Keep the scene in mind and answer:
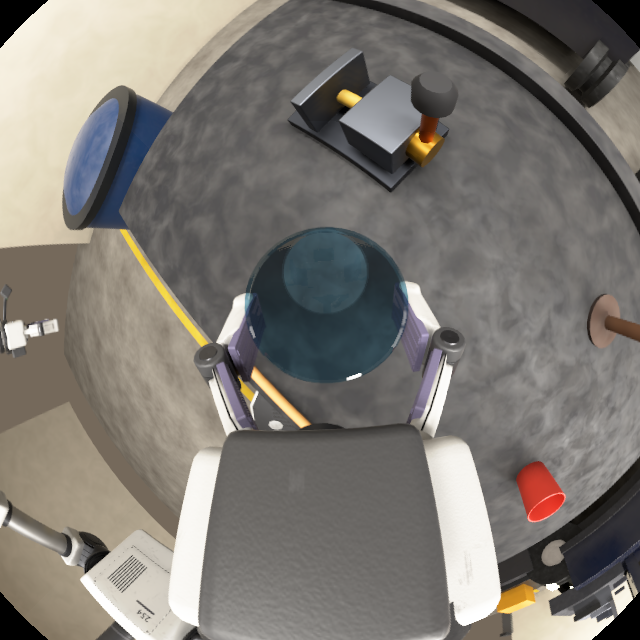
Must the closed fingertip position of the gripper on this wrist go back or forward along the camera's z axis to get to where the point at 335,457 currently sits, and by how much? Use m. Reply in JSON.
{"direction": "back", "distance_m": 0.105}

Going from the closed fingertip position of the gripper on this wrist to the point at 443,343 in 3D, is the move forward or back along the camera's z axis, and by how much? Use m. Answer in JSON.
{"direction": "back", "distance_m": 0.044}

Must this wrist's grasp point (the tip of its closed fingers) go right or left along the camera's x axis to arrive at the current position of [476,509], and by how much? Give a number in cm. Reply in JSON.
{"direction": "right", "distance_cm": 2.9}

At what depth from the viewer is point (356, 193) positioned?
0.936 feet

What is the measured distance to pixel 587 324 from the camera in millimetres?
215

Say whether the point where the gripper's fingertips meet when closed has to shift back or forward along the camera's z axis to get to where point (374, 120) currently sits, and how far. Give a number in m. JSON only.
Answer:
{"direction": "forward", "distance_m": 0.058}

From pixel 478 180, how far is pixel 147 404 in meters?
2.763

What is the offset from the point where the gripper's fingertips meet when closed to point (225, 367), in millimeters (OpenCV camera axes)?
(-41, 23, -42)

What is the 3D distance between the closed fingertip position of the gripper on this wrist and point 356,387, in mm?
223

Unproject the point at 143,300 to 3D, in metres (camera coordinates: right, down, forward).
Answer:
(-1.445, -0.160, 1.720)

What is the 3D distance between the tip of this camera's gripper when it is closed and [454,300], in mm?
212

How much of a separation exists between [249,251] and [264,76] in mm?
319

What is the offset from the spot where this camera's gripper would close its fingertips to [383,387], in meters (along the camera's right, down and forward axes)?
(0.081, 0.094, 0.185)

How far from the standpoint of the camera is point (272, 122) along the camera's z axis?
0.962 ft

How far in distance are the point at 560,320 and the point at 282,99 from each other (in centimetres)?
51.3

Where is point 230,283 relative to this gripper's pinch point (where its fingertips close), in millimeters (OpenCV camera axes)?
(-137, -51, 223)

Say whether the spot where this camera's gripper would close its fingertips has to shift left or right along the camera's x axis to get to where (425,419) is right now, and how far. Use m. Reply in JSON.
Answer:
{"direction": "right", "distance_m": 0.031}

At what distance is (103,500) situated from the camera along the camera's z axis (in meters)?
2.523

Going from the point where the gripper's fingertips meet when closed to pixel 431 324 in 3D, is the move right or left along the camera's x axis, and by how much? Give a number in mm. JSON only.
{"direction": "right", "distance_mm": 44}

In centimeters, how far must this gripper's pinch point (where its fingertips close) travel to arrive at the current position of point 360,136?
20.0
